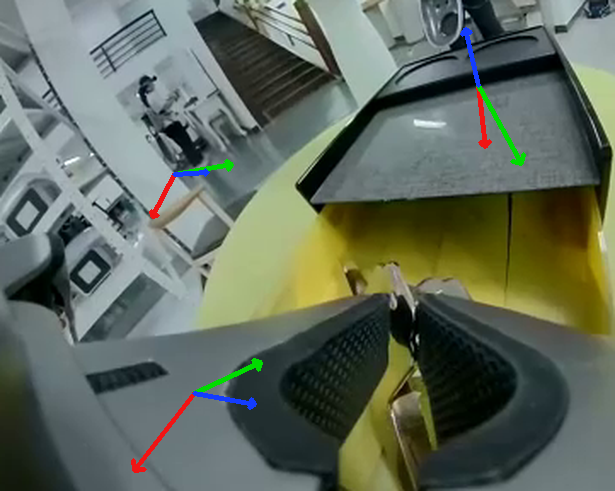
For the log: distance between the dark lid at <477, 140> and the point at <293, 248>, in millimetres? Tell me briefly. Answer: Estimated: 232 mm.
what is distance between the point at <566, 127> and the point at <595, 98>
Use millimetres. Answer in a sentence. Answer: It comes to 174 mm.
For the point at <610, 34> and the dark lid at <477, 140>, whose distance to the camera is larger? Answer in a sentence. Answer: The point at <610, 34> lies farther out.
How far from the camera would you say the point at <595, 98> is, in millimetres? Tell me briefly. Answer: 123 mm.
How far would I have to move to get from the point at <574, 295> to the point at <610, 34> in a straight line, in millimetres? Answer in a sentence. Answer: The distance is about 3191 mm.
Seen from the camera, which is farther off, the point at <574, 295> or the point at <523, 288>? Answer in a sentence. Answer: The point at <523, 288> sits farther back.
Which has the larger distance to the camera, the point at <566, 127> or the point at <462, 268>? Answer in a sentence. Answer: My answer is the point at <462, 268>.
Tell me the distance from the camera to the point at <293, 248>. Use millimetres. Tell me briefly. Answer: Approximately 315 mm.
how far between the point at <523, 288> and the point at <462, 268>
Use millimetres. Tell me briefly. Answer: About 42 mm apart.
